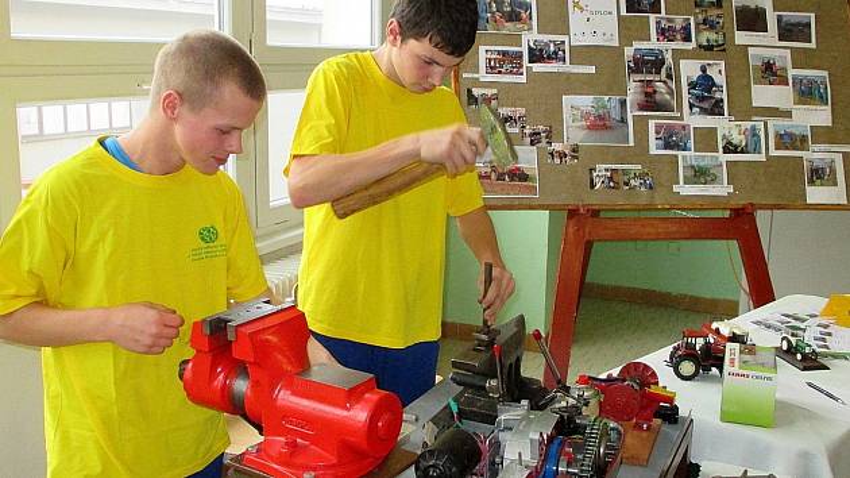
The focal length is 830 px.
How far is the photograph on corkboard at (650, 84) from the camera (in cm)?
264.3
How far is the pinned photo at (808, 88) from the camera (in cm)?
274.6
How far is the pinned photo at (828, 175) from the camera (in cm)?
270.3
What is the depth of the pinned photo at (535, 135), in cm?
260.4
